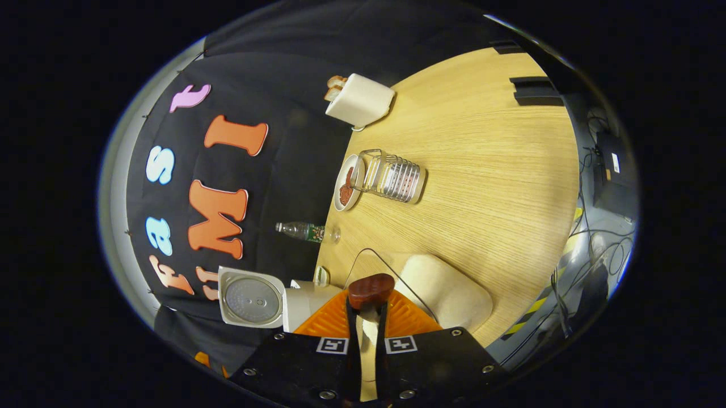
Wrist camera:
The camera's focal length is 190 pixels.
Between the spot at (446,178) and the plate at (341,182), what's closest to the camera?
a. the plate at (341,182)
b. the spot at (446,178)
b
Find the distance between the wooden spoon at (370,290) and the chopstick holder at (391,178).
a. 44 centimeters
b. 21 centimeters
b
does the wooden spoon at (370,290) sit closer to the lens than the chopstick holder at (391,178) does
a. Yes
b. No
a
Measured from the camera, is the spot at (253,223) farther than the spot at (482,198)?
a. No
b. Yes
b
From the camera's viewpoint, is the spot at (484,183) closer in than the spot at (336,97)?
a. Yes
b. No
a
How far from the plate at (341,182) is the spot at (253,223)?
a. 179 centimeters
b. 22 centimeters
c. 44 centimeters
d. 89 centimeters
c
